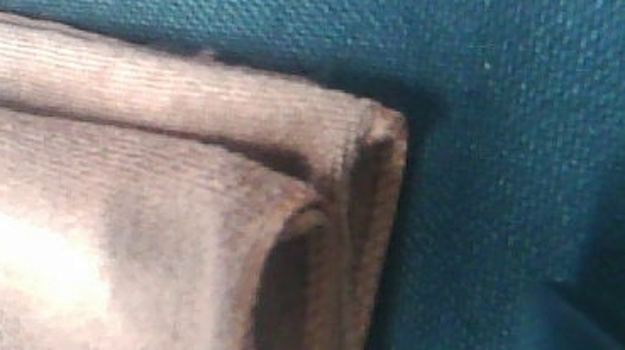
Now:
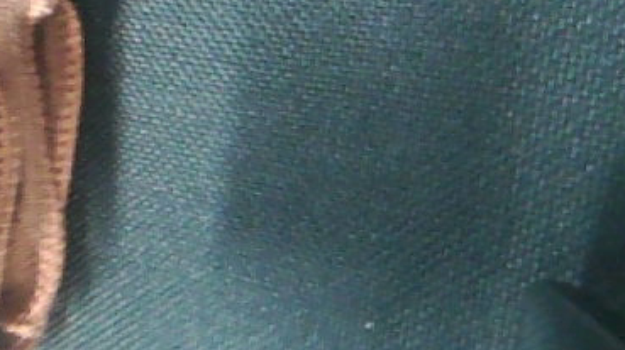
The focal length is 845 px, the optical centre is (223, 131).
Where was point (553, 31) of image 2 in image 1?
[539, 101]
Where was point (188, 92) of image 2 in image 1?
hidden
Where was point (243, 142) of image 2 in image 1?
hidden
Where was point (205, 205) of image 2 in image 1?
hidden
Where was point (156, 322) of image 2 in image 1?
out of view
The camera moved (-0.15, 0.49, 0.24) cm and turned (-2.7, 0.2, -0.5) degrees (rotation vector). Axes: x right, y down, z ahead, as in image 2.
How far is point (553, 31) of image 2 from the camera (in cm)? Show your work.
Same point in image 1: (539, 101)
Lens distortion: small
Without the rotation = (539, 101) rotated by (2.7, -0.2, 0.5) degrees = (537, 64)
Disparity in y = 64 − 31 = 33 px
Pixels from centre = 64 − 131 = -67 px
Depth = (focal length × move down − pixels from centre × move ahead) ÷ disparity = (845 × 0.49 − (-67) × 0.24) ÷ 33 = (414.05 − (-16.08)) ÷ 33 = 430.13 ÷ 33 = 13.0 cm
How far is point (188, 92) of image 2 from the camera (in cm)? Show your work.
Same point in image 1: hidden, so can't triangulate
Depth ≈ 15.9 cm
